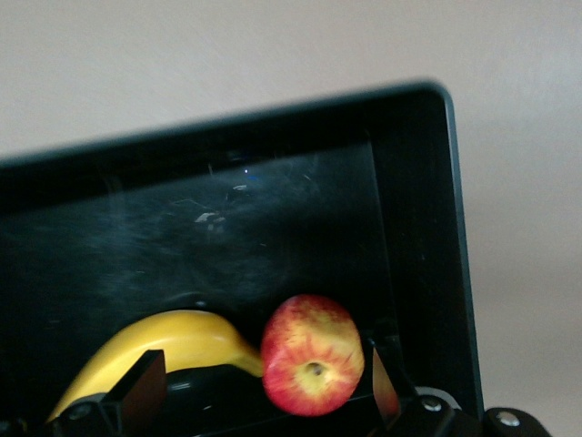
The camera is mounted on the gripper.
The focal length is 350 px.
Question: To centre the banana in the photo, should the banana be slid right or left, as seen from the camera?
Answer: right

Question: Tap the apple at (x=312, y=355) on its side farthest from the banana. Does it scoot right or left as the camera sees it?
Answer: left

